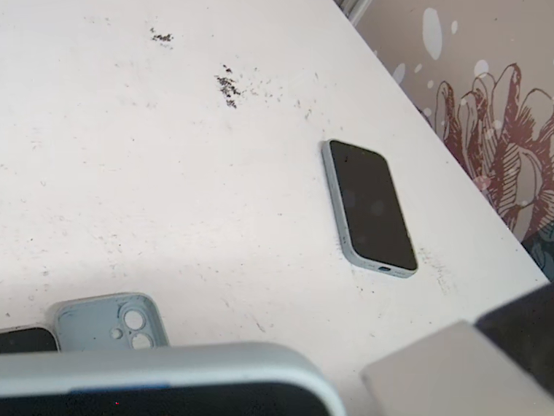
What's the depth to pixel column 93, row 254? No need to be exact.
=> 14 inches
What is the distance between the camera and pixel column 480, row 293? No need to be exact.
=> 22 inches
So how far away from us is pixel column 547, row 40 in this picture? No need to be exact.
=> 28 inches
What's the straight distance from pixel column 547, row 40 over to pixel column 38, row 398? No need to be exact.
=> 29 inches
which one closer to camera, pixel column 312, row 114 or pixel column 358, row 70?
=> pixel column 312, row 114
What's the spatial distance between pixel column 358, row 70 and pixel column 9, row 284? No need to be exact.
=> 22 inches
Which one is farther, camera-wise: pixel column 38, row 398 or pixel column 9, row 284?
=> pixel column 9, row 284
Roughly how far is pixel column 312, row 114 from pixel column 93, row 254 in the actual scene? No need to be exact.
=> 13 inches
